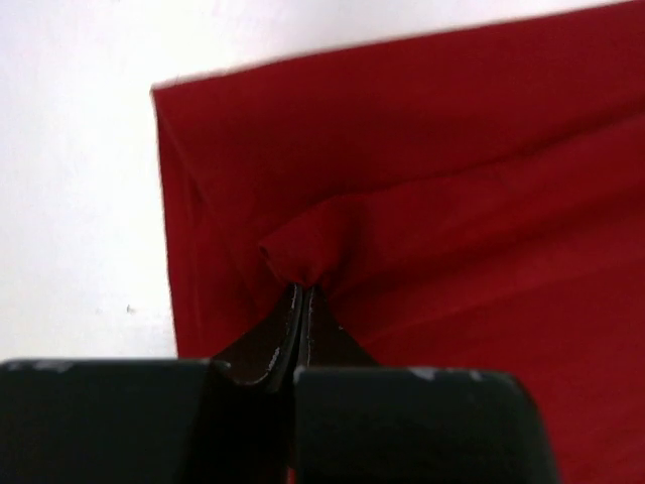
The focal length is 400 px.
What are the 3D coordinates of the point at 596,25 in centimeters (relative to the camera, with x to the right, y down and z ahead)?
(10.4, -8.3, 14.7)

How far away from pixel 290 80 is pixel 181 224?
6.7 cm

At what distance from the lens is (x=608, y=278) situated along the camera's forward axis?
170mm

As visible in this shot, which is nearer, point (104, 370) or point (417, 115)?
point (104, 370)

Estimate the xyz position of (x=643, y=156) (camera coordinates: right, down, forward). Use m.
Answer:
(0.130, -0.035, 0.157)

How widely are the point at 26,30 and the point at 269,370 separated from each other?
140mm

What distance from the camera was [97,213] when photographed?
145mm

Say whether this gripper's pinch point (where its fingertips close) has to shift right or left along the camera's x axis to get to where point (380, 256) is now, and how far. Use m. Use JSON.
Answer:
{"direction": "right", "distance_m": 0.030}

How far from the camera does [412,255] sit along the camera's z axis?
0.161m

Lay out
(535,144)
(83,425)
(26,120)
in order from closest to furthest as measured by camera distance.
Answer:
1. (83,425)
2. (26,120)
3. (535,144)

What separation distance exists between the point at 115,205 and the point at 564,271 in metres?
0.184

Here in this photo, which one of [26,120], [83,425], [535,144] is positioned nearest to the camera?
[83,425]

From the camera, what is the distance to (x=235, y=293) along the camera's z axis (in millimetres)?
157

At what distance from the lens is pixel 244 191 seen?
0.486ft

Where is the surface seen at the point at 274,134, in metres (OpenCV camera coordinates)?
(-0.017, -0.040, 0.144)

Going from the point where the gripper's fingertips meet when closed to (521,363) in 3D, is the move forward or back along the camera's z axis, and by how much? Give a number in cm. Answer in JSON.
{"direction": "forward", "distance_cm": 2.8}

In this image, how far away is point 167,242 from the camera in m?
0.150

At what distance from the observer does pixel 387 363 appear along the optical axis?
172mm

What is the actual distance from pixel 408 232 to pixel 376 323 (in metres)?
0.041

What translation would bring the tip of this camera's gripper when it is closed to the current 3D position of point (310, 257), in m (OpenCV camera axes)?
(0.002, -0.013, 0.001)

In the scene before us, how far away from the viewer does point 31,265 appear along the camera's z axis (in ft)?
0.481

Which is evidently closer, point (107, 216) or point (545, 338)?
point (107, 216)

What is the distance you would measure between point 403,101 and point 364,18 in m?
0.032

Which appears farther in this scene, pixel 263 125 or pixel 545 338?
pixel 545 338

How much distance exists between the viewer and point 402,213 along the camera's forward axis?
15.7cm

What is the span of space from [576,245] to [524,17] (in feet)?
0.309

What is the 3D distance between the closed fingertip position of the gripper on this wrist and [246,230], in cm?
3.3
